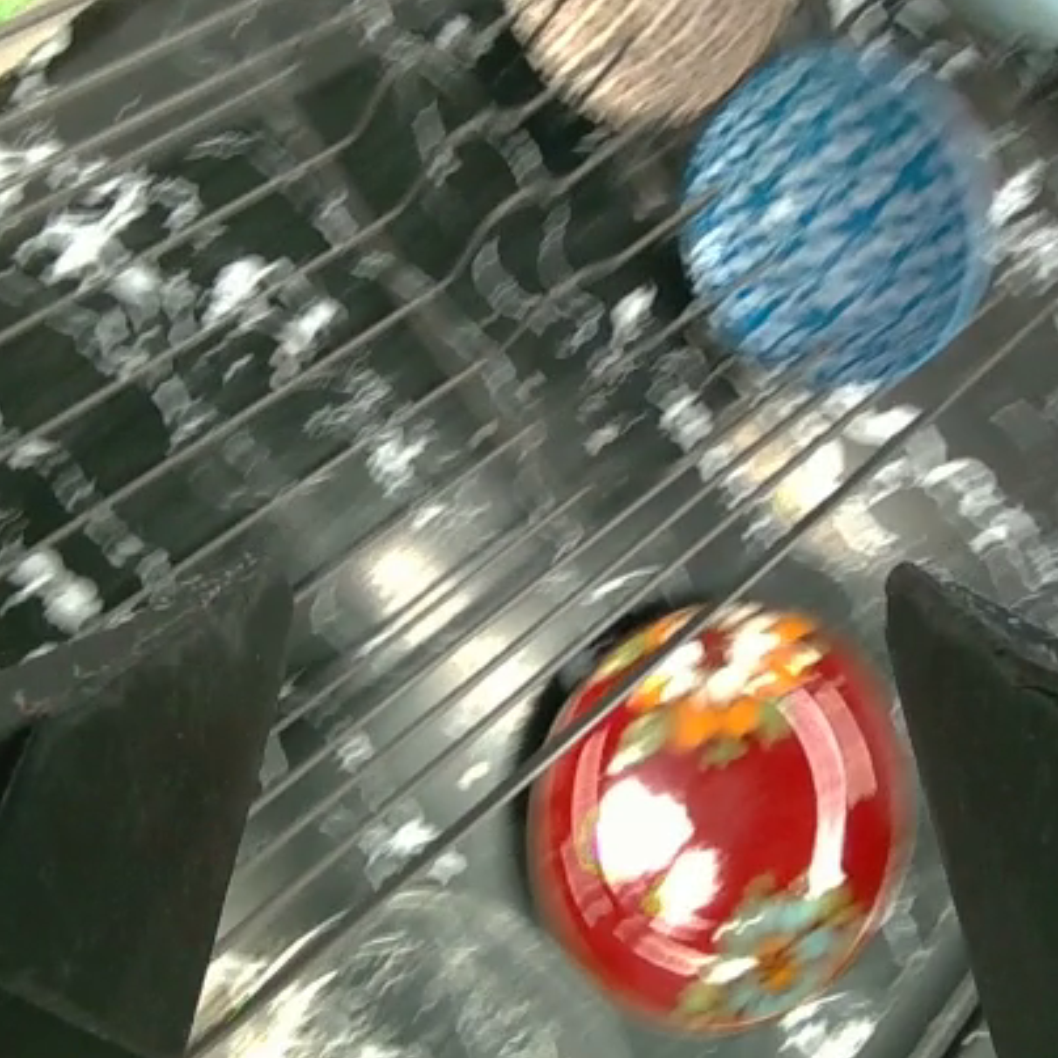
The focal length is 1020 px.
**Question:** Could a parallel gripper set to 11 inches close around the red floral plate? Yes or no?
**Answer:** yes

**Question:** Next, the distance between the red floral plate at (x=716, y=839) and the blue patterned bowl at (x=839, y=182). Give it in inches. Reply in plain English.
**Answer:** Taking depth into account, the red floral plate at (x=716, y=839) and the blue patterned bowl at (x=839, y=182) are 10 inches apart.

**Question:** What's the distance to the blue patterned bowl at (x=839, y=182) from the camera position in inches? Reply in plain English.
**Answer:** The camera is separated from the blue patterned bowl at (x=839, y=182) by 14 inches.

